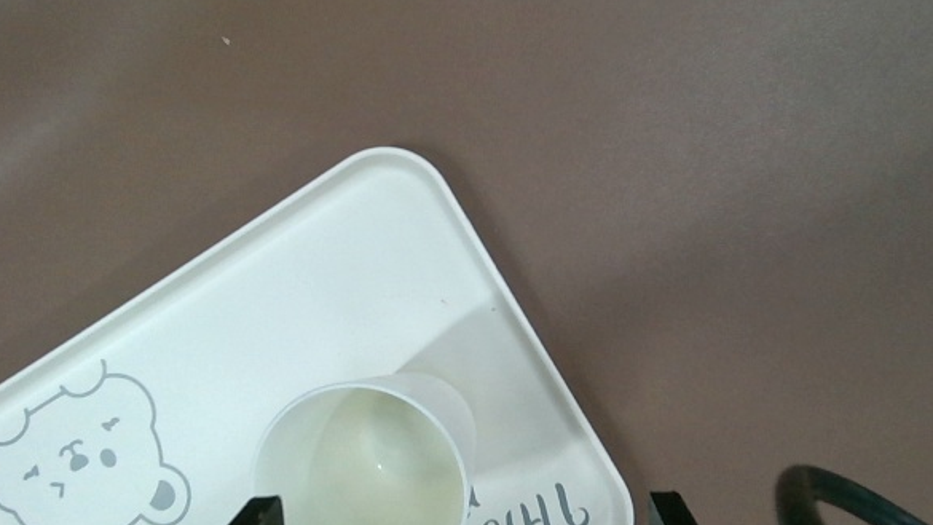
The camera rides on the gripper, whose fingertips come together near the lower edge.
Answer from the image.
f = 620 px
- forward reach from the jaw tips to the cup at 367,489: 10.5 centimetres.
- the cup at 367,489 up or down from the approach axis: Down.
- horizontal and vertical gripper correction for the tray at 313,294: Left by 8.0 centimetres and up by 3.7 centimetres.
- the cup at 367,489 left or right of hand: Left.
